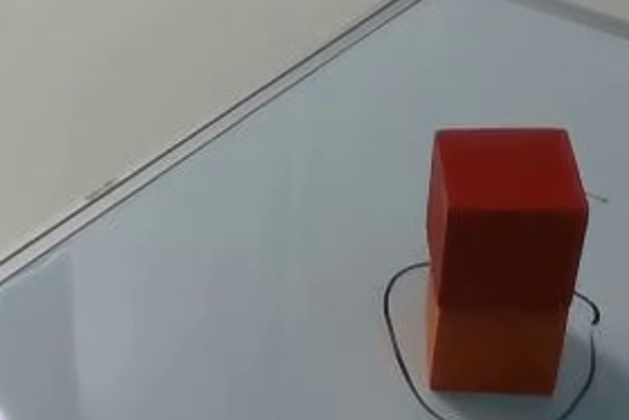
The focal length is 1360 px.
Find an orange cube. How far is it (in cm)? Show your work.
Pixel: (506, 342)
Endpoints: (426, 334), (563, 342)
Span in the image = √((563 − 426)² + (342 − 334)²) = 137 px
Physical span ≈ 5.2 cm
Distance from the camera = focal length × physical span ÷ span in the image = 1360 × 5.2 ÷ 137 = 51.6 cm
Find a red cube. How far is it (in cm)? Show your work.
Pixel: (506, 221)
Endpoints: (507, 131), (507, 308)
Span in the image = 308 − 131 = 177 px
Physical span ≈ 6.7 cm
Distance from the camera = focal length × physical span ÷ span in the image = 1360 × 6.7 ÷ 177 = 51.5 cm
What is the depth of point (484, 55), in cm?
75.7
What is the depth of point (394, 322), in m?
0.590
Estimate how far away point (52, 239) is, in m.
0.652
